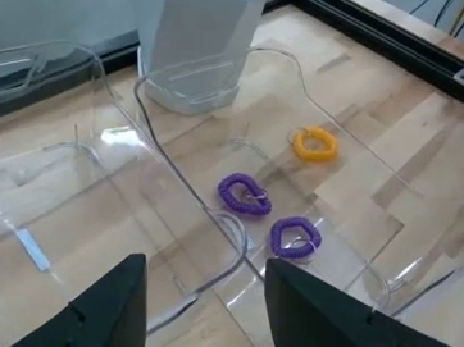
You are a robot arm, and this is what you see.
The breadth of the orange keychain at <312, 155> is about 0.052 m.
